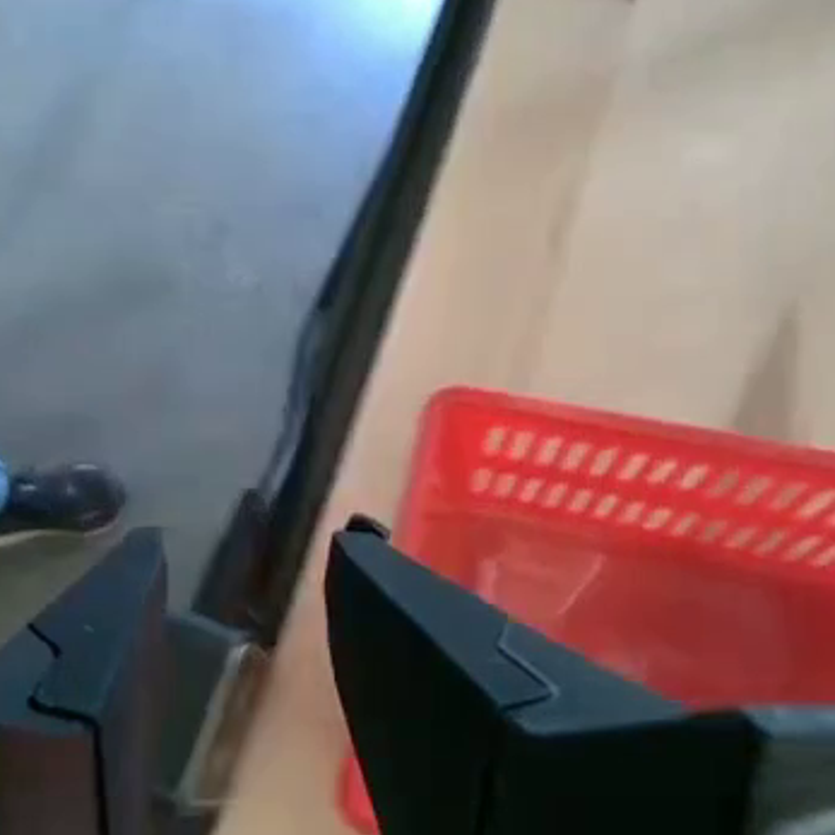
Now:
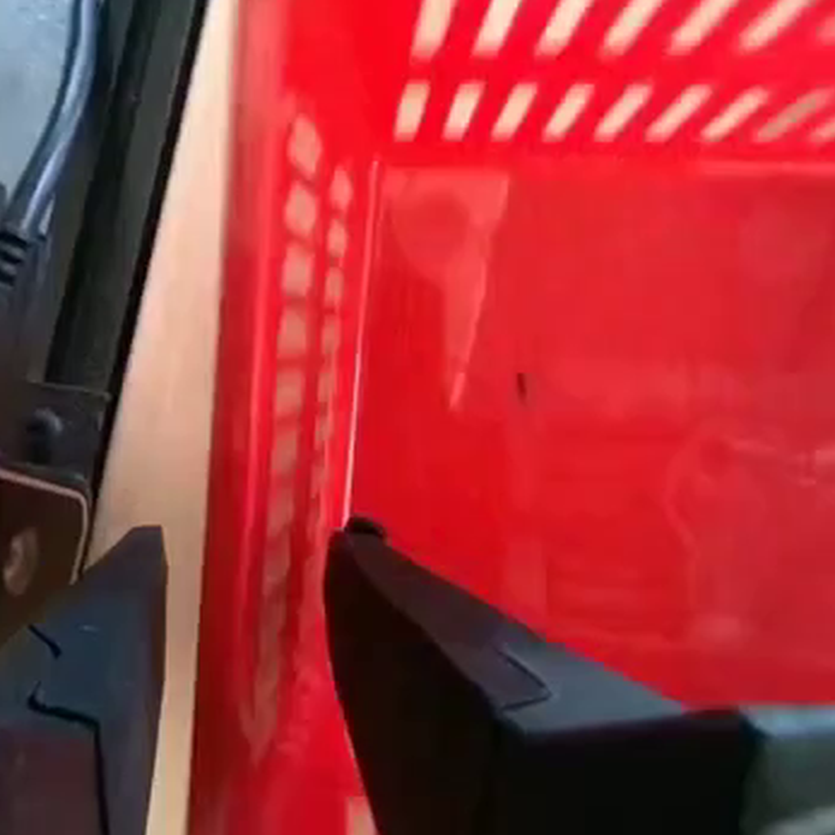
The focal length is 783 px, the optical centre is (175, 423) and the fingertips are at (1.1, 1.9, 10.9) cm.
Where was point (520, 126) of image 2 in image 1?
[560, 504]
